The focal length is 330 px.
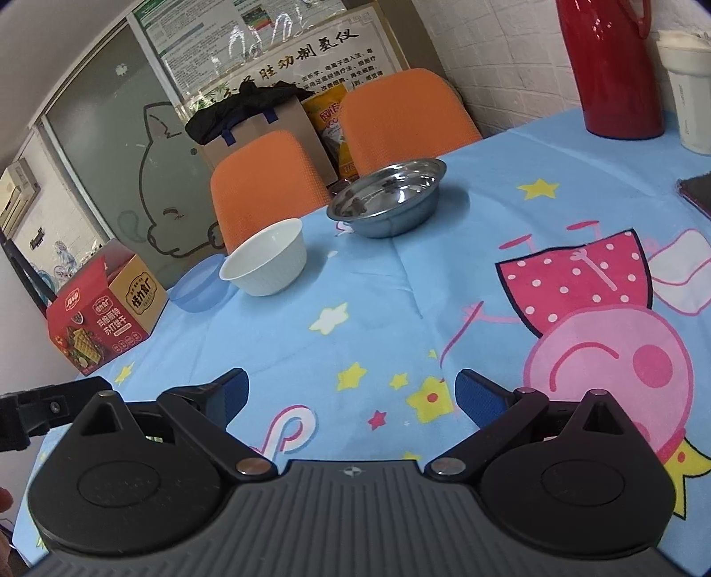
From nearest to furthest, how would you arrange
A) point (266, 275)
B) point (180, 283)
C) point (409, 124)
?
point (266, 275) < point (180, 283) < point (409, 124)

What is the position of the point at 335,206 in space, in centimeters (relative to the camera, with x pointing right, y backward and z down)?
(-2.1, -37.5, -9.6)

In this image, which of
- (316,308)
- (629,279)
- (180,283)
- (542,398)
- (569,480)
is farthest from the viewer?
(180,283)

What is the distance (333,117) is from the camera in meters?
1.133

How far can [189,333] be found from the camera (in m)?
0.390

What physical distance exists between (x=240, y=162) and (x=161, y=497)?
0.982m

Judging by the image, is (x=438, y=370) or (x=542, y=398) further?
(x=438, y=370)

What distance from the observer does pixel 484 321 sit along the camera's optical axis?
205 mm

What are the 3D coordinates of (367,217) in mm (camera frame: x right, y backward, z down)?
(13, -312, -68)

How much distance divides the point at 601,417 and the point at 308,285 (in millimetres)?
306

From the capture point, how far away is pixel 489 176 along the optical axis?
35.9cm

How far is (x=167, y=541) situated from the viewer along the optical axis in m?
0.032

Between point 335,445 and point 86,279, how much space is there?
1.621 feet

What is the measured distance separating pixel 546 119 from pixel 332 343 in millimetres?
510

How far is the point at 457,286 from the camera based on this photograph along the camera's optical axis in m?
0.243

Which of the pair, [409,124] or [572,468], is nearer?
[572,468]

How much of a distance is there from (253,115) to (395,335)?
1.112 meters

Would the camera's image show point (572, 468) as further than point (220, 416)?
No

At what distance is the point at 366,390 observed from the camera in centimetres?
20.6

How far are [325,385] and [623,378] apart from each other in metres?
0.190

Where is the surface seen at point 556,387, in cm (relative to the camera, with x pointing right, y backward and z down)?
(10.6, -14.6, 5.1)

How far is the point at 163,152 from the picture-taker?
1.266 meters

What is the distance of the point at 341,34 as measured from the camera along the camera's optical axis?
101.6cm
